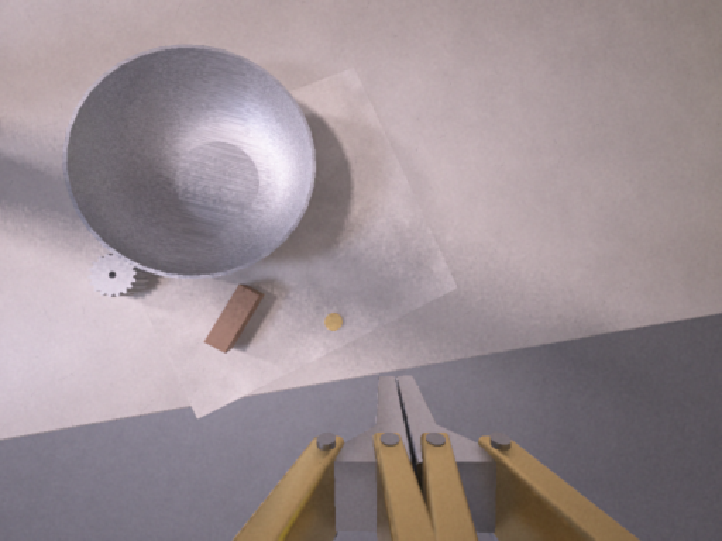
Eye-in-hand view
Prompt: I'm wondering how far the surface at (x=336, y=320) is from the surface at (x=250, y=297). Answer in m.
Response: about 0.087 m

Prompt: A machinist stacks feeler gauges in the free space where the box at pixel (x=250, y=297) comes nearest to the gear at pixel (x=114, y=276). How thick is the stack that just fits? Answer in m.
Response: about 0.080 m

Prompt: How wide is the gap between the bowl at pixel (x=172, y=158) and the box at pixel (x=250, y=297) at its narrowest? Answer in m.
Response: about 0.020 m

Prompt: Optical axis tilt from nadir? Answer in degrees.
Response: about 7°

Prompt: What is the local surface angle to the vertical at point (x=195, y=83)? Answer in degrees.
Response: about 40°

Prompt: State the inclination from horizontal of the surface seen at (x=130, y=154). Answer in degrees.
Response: about 39°

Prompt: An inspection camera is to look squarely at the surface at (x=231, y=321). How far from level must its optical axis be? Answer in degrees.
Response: about 89°

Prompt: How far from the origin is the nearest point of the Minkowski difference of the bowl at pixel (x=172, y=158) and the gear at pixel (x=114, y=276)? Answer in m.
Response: about 0.019 m

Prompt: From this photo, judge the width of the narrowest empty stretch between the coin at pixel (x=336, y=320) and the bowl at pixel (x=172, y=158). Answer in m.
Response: about 0.088 m

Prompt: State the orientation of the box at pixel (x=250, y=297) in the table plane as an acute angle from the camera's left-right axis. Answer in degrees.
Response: about 60°

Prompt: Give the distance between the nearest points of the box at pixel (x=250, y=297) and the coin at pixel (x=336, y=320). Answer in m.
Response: about 0.066 m

